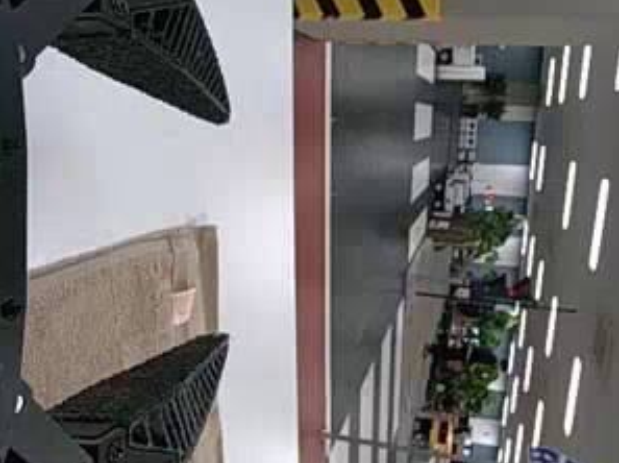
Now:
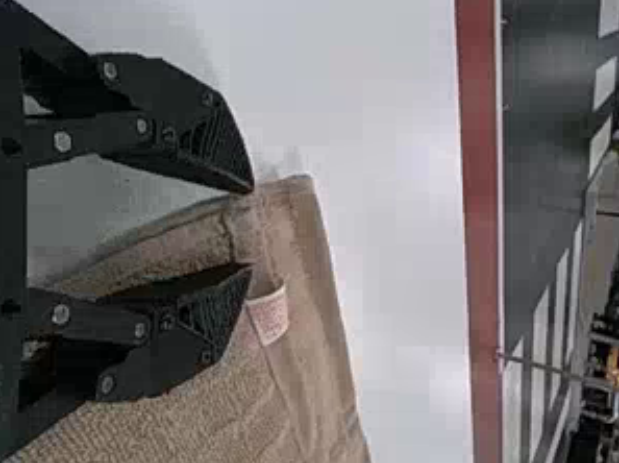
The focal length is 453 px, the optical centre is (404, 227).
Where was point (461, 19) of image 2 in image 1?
[295, 114]
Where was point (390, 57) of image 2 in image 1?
[251, 150]
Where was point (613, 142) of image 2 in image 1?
[428, 231]
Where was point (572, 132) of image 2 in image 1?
[393, 220]
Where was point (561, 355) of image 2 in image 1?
[387, 431]
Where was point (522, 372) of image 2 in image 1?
[349, 454]
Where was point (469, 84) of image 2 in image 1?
[301, 170]
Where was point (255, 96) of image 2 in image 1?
[174, 167]
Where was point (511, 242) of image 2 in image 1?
[338, 320]
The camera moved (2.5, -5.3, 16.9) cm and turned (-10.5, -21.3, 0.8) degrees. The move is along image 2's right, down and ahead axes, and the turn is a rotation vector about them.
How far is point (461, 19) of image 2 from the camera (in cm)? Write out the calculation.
Same point in image 1: (295, 114)
Lens distortion: small
Corrected for the turn = (295, 114) rotated by (10.5, 21.3, -0.8) degrees = (463, 23)
Disparity in y = 23 - 19 = 4 px, too small to triangulate
Depth by eye: about 224.2 cm
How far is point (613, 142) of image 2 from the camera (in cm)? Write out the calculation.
Same point in image 1: (428, 231)
Lens distortion: small
Corrected for the turn = (428, 231) rotated by (10.5, 21.3, -0.8) degrees = (611, 141)
Disparity in x = 611 - 613 = -2 px, too small to triangulate
Depth by eye: about 795.8 cm
